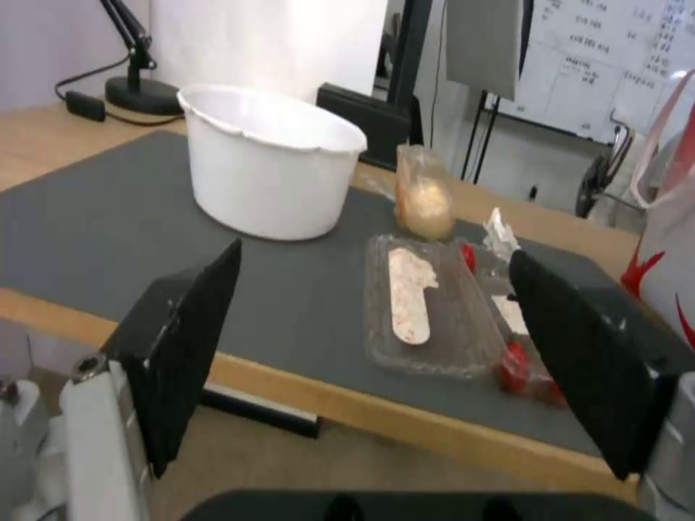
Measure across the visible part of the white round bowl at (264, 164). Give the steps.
True span ~ 18.0 cm
Opposite edges: (188, 145), (348, 185)
Span in pixels = sqrt((348 - 188)**2 + (185 - 145)**2) = 165 px
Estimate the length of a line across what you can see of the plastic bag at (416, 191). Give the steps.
True span ~ 7.8 cm
Opposite edges: (396, 191), (449, 193)
Span in pixels = sqrt((449 - 396)**2 + (193 - 191)**2) = 53 px
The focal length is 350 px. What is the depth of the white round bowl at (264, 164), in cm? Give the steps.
Depth = focal length * true span / span in pixels = 350 * 18.0 / 165 = 38.2 cm
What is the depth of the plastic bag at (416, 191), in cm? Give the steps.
Depth = focal length * true span / span in pixels = 350 * 7.8 / 53 = 51.5 cm
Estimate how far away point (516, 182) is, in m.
3.32
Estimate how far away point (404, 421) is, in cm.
26.6
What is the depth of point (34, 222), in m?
0.32
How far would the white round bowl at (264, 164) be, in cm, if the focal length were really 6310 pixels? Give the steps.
Depth = focal length * true span / span in pixels = 6310 * 18.0 / 165 = 688.4 cm
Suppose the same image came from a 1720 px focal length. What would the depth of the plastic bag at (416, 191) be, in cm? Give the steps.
Depth = focal length * true span / span in pixels = 1720 * 7.8 / 53 = 253.1 cm
